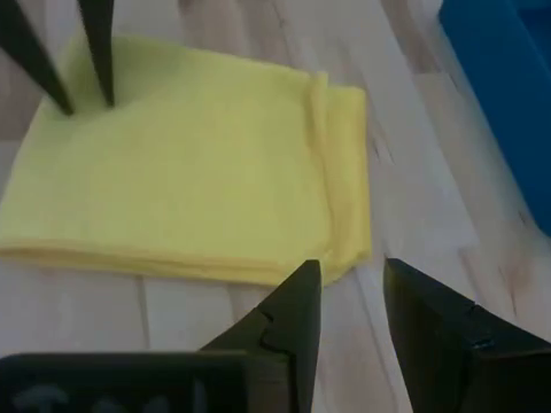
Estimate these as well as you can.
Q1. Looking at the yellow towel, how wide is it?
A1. Roughly 19.7 cm.

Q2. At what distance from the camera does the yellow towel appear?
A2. Roughly 21.6 cm.

